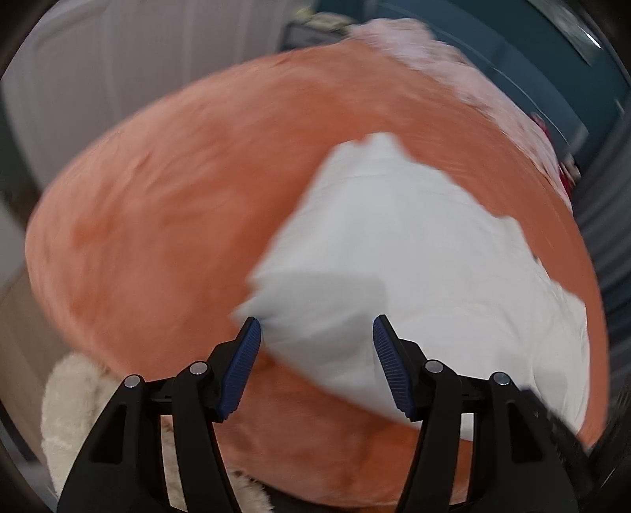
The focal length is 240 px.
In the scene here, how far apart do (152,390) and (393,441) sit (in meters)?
0.172

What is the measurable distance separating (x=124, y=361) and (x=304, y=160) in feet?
0.843

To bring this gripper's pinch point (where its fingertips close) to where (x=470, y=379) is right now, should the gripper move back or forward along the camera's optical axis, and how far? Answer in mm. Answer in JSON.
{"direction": "back", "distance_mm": 64}

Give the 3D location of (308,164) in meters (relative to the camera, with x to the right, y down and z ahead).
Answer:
(-0.008, -0.102, 0.256)

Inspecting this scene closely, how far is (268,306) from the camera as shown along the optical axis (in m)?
0.145

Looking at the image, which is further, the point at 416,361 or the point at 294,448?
the point at 294,448

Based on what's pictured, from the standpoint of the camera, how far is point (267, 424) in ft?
0.425

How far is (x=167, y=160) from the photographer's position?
0.202 m

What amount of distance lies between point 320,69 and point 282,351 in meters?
0.600

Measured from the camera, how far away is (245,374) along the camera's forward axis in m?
0.087

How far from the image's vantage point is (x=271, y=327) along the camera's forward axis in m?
0.146

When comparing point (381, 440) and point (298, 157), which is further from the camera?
point (298, 157)

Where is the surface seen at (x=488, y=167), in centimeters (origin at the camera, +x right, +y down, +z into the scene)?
(44.5, -23.1, 48.0)

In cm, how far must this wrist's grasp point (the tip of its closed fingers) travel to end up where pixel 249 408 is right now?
7.6

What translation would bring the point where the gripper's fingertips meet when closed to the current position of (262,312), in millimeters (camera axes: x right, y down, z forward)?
(-32, 0, 15)

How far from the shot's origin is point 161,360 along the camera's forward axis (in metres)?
0.124

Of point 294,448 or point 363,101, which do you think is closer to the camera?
point 294,448

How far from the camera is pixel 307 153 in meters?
0.267

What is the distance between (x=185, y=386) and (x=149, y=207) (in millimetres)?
173

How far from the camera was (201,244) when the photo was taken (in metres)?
0.172

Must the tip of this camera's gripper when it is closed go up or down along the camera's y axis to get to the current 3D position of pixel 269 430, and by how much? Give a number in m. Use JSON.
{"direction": "down", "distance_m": 0.079}

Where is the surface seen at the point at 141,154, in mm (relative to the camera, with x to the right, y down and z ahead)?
(-189, -111, 197)

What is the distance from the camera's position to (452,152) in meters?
0.432

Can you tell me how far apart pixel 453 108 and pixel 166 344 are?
1062 mm

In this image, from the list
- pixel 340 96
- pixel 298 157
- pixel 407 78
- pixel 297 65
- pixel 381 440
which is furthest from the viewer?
pixel 407 78

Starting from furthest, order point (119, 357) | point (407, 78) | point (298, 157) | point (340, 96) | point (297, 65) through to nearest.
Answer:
point (407, 78) → point (297, 65) → point (340, 96) → point (298, 157) → point (119, 357)

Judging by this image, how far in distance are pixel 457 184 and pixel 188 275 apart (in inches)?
16.48
